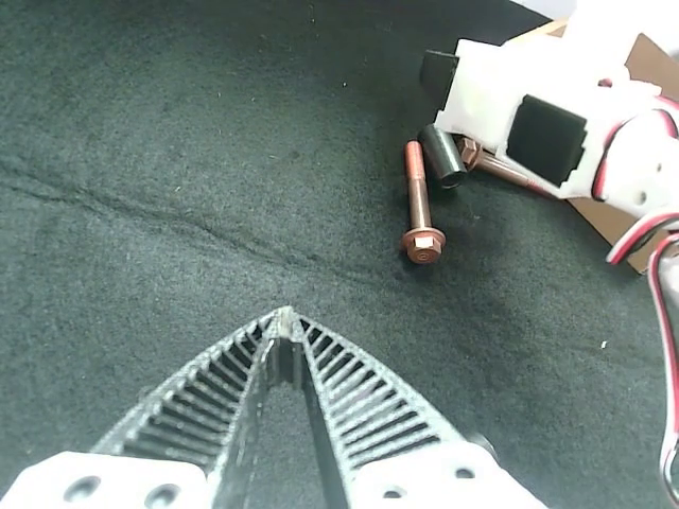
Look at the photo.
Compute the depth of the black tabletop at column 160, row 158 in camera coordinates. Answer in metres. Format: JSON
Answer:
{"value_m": 0.216}
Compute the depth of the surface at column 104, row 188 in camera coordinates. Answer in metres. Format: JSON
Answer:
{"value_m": 0.200}
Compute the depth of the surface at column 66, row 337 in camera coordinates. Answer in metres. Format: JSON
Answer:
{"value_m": 0.169}
